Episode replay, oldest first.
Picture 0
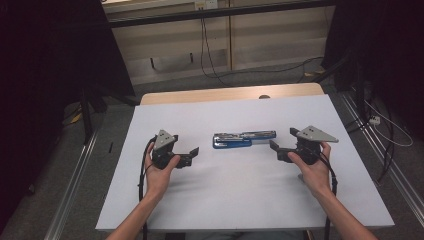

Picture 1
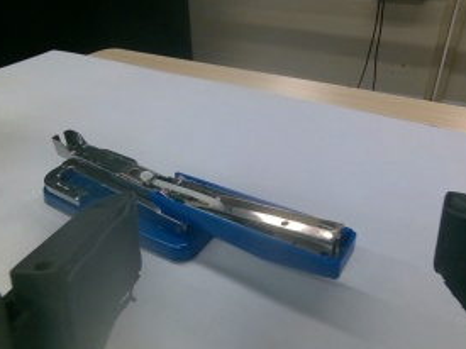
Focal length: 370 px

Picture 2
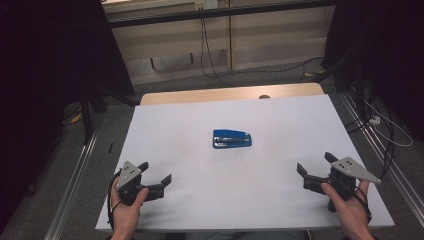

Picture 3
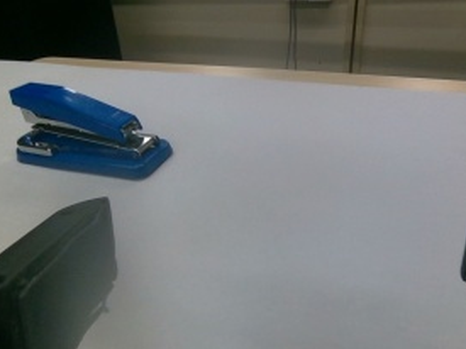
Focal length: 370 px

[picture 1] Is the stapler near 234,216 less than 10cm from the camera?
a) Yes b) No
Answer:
b)
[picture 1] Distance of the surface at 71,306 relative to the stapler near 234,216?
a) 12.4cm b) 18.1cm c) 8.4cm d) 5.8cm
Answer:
a)
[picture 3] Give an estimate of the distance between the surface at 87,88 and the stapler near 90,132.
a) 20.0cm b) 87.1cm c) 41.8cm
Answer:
a)
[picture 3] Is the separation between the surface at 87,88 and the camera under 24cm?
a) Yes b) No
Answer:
b)
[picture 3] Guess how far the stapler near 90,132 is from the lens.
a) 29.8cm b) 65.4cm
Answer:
a)
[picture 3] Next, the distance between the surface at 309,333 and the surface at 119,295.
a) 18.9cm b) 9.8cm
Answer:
b)
